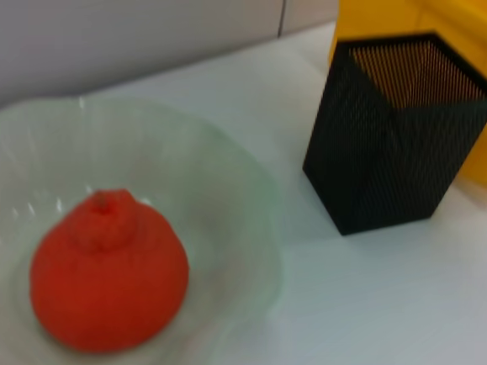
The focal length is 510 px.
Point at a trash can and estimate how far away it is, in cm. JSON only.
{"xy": [406, 108], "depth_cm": 26.8}
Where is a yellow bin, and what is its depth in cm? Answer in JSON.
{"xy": [475, 25], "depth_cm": 33.1}
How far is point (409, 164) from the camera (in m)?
0.30
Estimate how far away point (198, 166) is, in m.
0.33
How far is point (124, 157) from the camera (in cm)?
33.9
